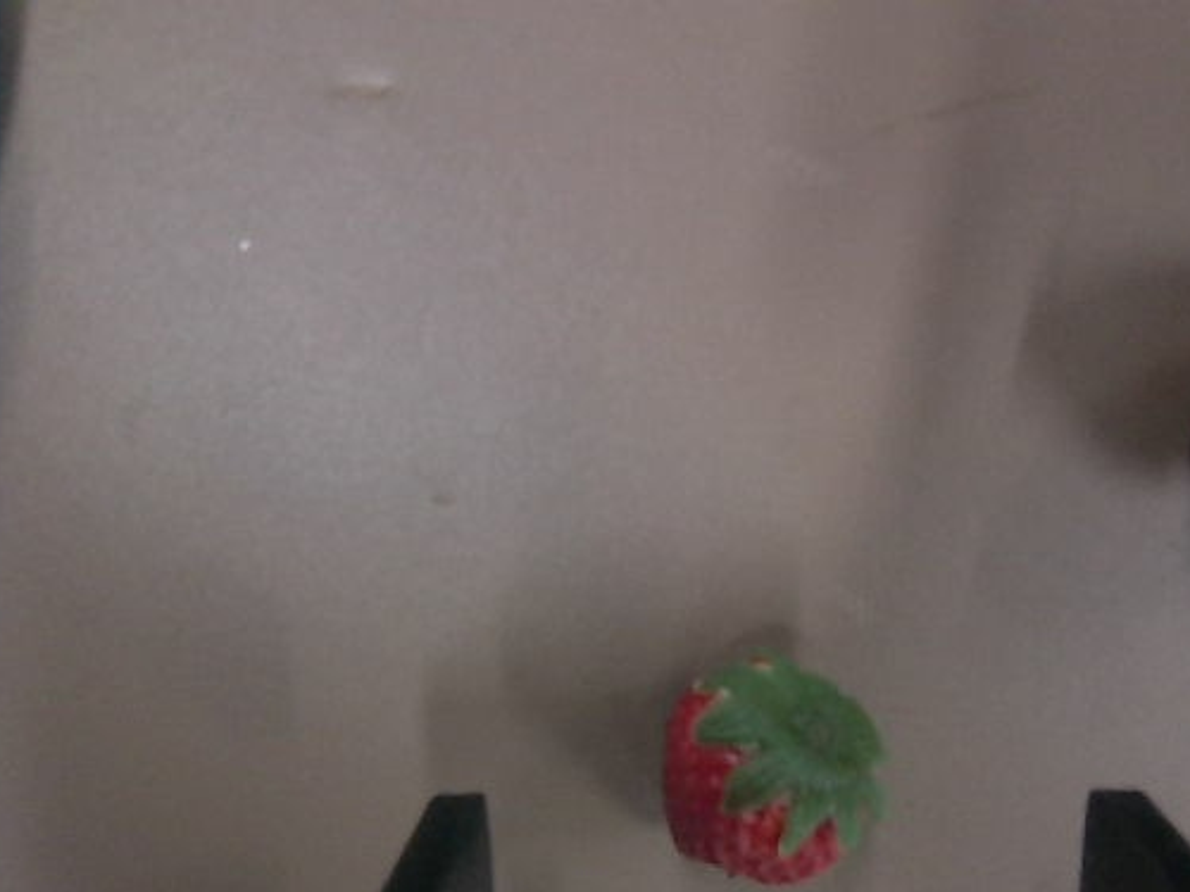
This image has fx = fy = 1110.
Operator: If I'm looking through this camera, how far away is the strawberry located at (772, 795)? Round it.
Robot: approximately 15 cm
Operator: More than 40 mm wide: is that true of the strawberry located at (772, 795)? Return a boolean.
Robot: false
